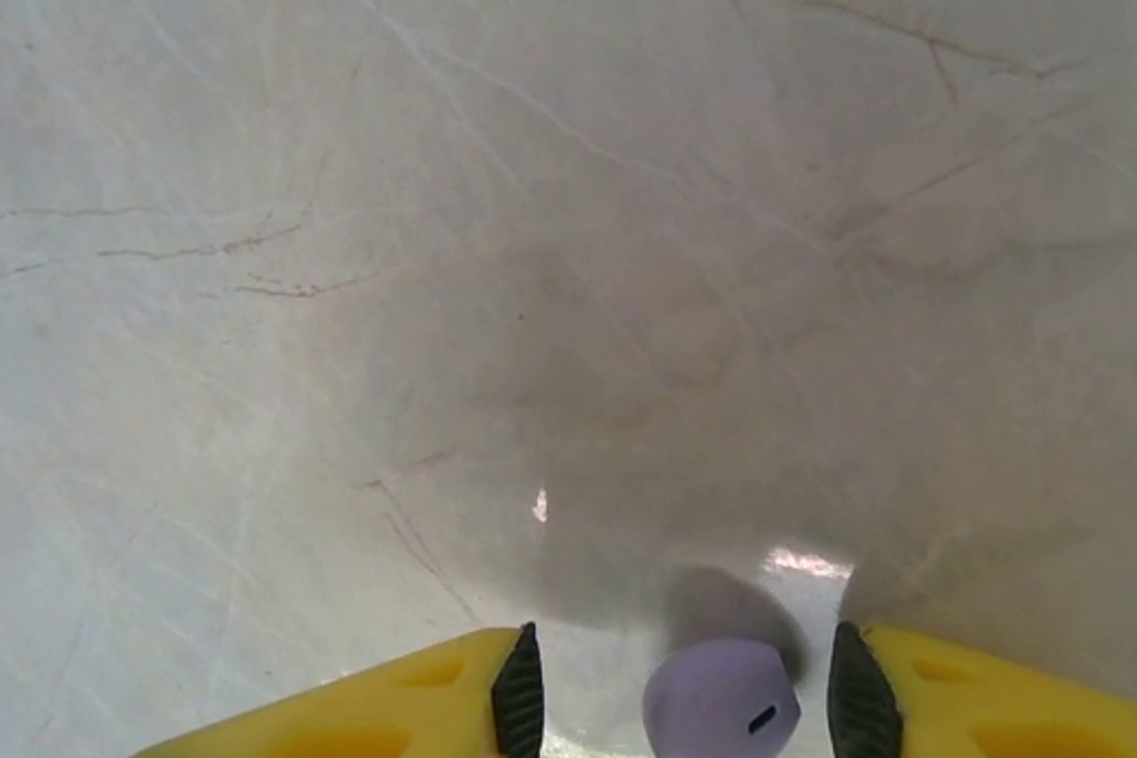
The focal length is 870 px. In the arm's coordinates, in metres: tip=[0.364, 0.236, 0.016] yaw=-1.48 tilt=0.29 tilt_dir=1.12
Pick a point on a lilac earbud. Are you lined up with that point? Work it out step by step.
Lilac earbud: at (719, 704)
Spot straight below the gripper: (686, 671)
Gap right in the image ≈ 0.004 m
Gap up in the image ≈ -0.001 m
Image right, in the arm's axes = (cos(yaw), sin(yaw)) = (cos(-1.48), sin(-1.48)) = (0.091, -0.996)
Image up, in the arm's axes = (-sin(yaw), cos(yaw)) = (0.996, 0.091)
Move = gap right * image right + gap up * image up = 0.004 * (0.091, -0.996) + (-0.001) * (0.996, 0.091) = (-0.001, -0.004) m
Target = tip + move = (0.364, 0.236) + (-0.001, -0.004) = (0.363, 0.232) m
Distance to move = sqrt((-0.001)^2 + (-0.004)^2) = 0.004 m
Lined up (within 0.02 m)? 0.004 < 0.02, so yes
